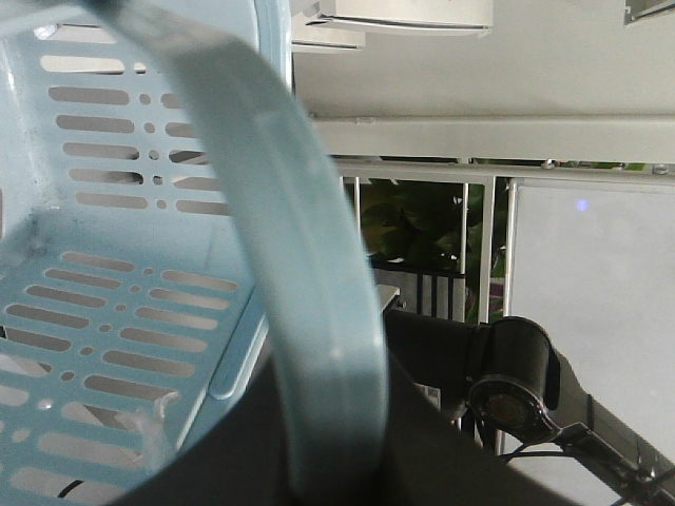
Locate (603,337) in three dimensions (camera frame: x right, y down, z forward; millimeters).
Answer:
(560, 217, 1054)

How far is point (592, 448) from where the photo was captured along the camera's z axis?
465 millimetres

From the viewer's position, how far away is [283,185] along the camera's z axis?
7.4 cm

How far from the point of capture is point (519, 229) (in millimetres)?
1055

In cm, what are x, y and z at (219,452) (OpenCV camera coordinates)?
(-1.4, 3.0, 7.0)

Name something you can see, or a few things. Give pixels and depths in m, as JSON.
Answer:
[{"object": "light blue slotted plastic basket", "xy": [137, 228], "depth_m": 0.343}]

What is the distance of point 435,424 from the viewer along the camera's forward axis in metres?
0.077

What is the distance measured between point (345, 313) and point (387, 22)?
62.5 centimetres

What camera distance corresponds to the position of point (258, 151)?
7.5 cm

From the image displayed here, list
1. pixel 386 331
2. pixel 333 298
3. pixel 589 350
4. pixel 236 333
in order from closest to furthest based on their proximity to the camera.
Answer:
pixel 333 298 < pixel 236 333 < pixel 386 331 < pixel 589 350

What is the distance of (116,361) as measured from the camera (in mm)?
285

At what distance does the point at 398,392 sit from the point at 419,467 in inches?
0.71

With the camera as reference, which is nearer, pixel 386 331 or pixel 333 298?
pixel 333 298

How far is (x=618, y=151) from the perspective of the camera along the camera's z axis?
3.487 ft

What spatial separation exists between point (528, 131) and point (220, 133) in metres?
1.146

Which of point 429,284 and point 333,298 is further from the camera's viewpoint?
point 429,284

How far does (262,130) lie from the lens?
0.077 meters

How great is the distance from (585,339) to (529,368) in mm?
726
